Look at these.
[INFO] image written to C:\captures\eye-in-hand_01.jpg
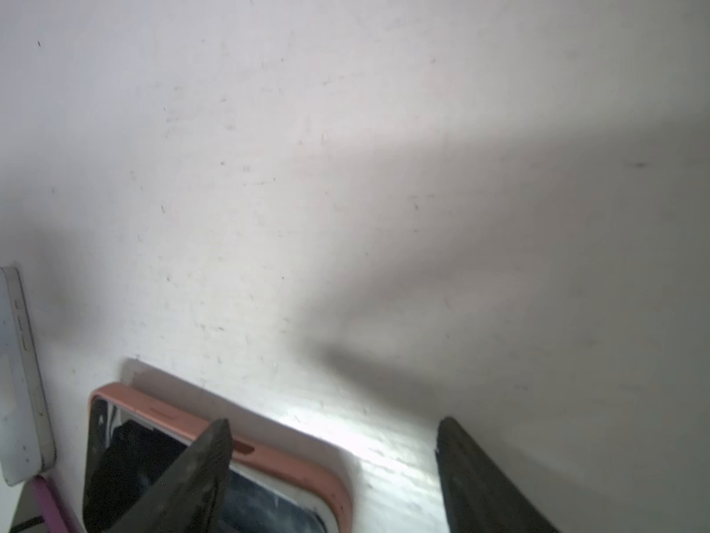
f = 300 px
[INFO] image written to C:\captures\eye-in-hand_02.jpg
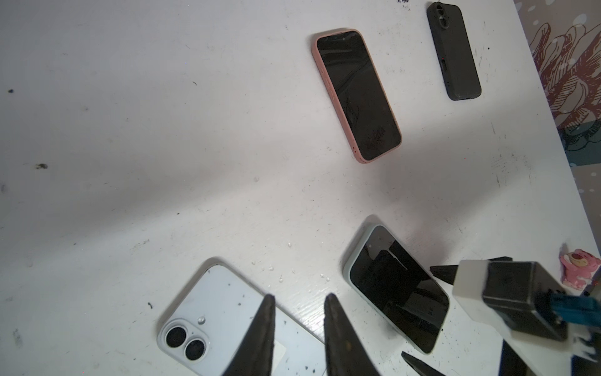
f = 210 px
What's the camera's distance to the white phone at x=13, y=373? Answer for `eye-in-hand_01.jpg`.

20.1 centimetres

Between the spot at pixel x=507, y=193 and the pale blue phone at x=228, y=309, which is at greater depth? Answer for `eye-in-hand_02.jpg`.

the spot at pixel x=507, y=193

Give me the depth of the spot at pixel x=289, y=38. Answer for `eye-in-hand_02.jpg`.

24.1 centimetres

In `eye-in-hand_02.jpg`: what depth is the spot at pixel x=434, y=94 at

32.0 centimetres

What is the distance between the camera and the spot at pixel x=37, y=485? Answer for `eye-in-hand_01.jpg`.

18.9 centimetres

